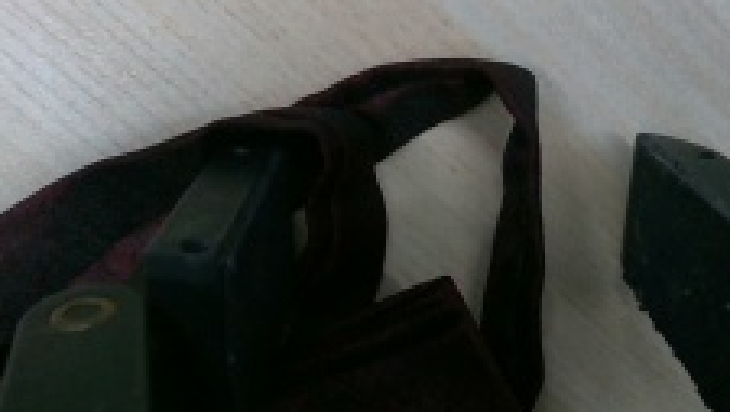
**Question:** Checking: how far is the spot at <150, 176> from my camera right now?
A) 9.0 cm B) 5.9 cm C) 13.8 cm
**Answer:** A

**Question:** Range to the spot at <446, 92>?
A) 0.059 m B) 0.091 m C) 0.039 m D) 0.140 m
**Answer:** B

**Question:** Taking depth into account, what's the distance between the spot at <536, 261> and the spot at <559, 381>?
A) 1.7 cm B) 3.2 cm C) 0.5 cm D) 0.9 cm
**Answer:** B

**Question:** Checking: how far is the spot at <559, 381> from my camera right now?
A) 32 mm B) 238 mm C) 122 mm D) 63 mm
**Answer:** C

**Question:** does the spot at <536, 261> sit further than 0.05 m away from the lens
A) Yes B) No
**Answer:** A

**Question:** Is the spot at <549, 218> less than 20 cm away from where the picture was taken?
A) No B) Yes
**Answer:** B

